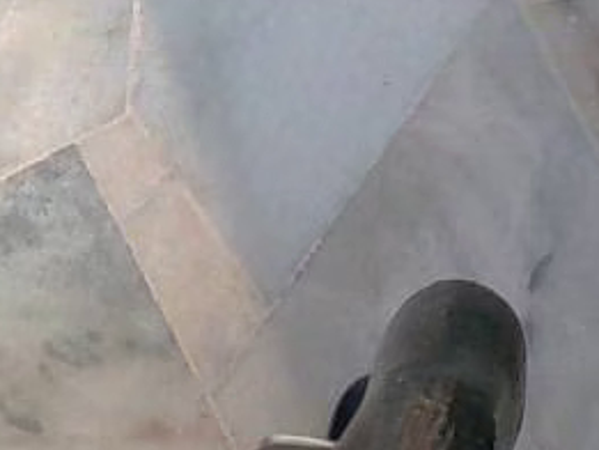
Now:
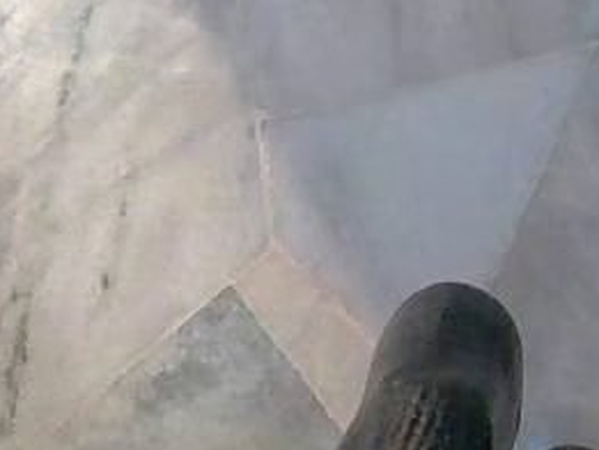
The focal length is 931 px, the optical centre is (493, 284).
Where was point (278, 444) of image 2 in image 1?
[94, 317]
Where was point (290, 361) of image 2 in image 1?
[123, 235]
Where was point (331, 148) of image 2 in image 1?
[210, 25]
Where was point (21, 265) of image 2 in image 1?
out of view
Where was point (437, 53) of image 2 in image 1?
out of view
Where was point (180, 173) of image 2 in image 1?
[41, 14]
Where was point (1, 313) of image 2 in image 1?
out of view
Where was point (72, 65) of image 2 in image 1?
out of view
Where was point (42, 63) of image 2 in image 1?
out of view
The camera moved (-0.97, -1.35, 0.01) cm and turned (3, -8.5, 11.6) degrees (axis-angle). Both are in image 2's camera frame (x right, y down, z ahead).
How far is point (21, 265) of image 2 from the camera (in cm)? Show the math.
Match in image 1: out of view, so can't triangulate
Estimated depth: about 70.8 cm
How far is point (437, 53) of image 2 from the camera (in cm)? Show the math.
Match in image 1: out of view, so can't triangulate
Estimated depth: about 67.3 cm
